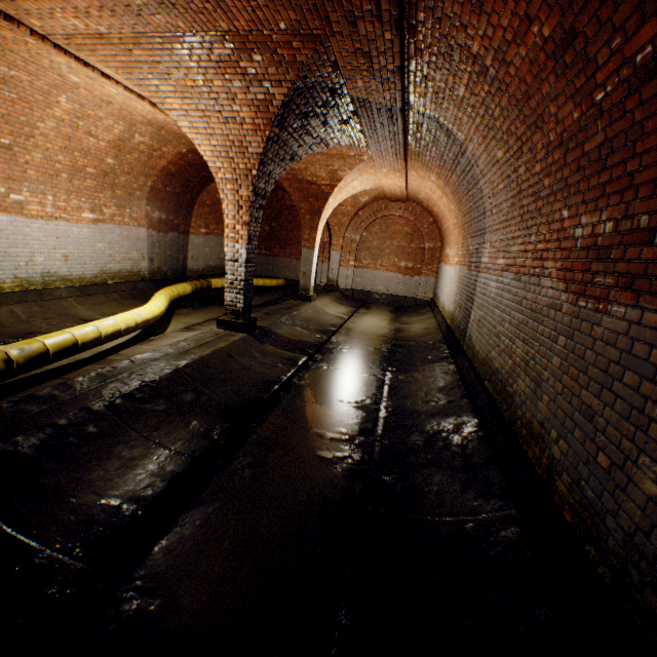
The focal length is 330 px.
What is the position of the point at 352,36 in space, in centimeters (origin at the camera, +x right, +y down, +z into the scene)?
(27, -328, 369)

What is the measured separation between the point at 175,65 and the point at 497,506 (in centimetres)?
678

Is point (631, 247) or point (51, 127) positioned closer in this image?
point (631, 247)

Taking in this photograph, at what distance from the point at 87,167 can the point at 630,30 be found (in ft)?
32.8

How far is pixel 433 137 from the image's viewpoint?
622cm

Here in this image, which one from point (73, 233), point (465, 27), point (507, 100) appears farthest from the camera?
point (73, 233)

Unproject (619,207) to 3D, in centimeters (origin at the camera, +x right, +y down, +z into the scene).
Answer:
(199, -82, 224)

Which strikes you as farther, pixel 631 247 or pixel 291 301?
pixel 291 301

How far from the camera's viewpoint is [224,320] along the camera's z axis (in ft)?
22.7

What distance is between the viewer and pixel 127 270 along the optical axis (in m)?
10.0

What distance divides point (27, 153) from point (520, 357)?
974 centimetres

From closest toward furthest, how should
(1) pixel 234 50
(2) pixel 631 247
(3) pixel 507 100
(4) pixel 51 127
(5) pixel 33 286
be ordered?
(2) pixel 631 247 → (3) pixel 507 100 → (1) pixel 234 50 → (4) pixel 51 127 → (5) pixel 33 286

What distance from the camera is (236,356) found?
5953 millimetres

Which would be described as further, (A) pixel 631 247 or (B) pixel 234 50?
(B) pixel 234 50

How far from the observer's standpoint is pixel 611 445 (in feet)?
6.68

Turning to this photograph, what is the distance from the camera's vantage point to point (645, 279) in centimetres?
195

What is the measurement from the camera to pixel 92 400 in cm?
364

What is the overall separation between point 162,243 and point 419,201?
997 centimetres

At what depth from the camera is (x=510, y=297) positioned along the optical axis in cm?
434

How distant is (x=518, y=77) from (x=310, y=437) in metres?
4.49

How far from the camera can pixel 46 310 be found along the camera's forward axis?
24.4 feet

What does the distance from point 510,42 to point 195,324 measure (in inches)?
309

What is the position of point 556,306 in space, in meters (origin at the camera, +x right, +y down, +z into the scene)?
(2.10, -0.20, 3.02)
